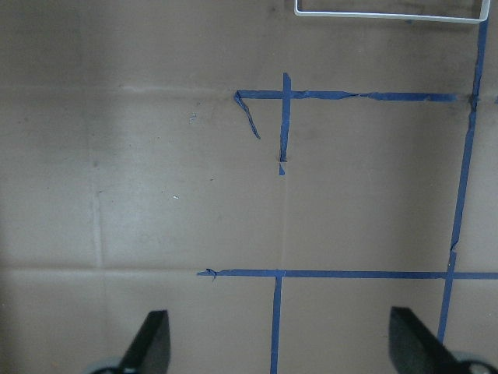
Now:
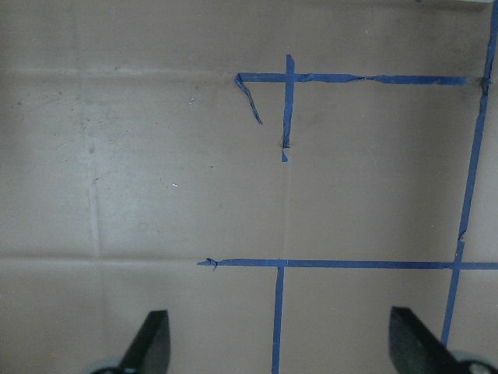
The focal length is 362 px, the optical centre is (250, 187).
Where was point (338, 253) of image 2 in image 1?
[334, 263]
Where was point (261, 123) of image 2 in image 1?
[259, 138]
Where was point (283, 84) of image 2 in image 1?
[280, 101]
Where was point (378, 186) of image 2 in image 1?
[372, 198]
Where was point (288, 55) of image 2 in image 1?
[285, 73]
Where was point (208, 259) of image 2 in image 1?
[207, 270]
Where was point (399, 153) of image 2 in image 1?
[392, 167]
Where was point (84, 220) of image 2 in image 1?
[87, 231]
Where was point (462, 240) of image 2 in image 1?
[454, 250]
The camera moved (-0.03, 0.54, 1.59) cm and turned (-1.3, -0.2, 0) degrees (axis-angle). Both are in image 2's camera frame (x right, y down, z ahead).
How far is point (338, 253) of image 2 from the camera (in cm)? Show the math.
Match in image 1: (334, 263)
Lens distortion: small
Corrected for the turn = (334, 263) rotated by (1.3, 0.2, 0) degrees = (335, 255)
Parallax in x = 335 − 338 = -3 px, too small to triangulate
Estimated depth ≈ 48.9 cm
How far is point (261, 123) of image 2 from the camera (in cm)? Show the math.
Match in image 1: (259, 138)
Lens distortion: small
Corrected for the turn = (259, 138) rotated by (1.3, 0.2, 0) degrees = (260, 130)
Parallax in y = 130 − 123 = 7 px, too small to triangulate
Estimated depth ≈ 44.9 cm
